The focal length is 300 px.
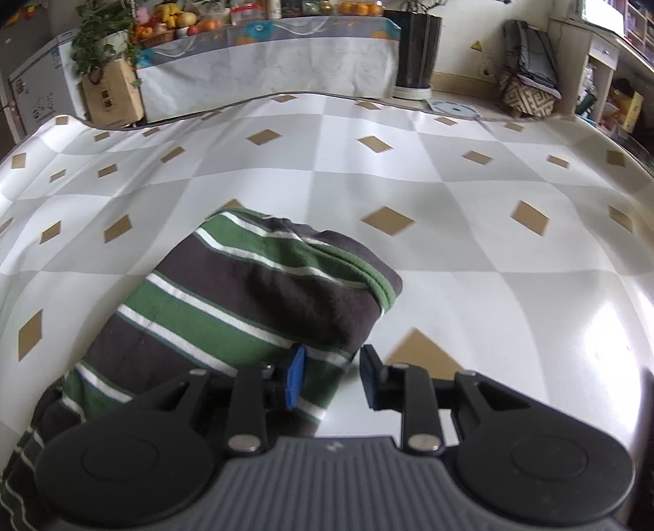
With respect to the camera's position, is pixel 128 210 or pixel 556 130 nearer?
pixel 128 210

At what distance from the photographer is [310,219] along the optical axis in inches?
12.32

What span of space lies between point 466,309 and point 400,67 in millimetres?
1388

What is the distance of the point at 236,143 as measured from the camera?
420mm

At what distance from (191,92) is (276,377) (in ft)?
5.037

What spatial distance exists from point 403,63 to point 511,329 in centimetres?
140.3

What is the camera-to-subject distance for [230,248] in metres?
0.177

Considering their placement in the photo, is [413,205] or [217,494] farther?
[413,205]

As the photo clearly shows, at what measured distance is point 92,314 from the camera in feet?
0.633

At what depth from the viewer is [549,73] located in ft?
3.494

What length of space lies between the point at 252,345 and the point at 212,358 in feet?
0.071

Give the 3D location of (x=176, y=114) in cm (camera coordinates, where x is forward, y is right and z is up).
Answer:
(118.2, -77.7, 82.5)

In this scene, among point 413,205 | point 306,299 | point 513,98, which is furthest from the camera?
point 513,98

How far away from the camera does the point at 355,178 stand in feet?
1.202

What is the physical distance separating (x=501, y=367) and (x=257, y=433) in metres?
0.161

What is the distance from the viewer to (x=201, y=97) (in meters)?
1.151

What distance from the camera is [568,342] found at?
0.172 m

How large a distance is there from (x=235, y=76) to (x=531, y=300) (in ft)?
4.744

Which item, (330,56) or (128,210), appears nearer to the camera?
(128,210)

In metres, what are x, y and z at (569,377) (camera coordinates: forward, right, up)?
(0.155, 0.161, -0.066)

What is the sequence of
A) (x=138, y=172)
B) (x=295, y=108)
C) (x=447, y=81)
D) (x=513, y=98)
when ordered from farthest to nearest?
(x=447, y=81)
(x=513, y=98)
(x=295, y=108)
(x=138, y=172)

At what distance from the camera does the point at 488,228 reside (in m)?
0.290

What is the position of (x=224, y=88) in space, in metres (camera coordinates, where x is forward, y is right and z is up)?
(1.140, -0.514, 0.901)
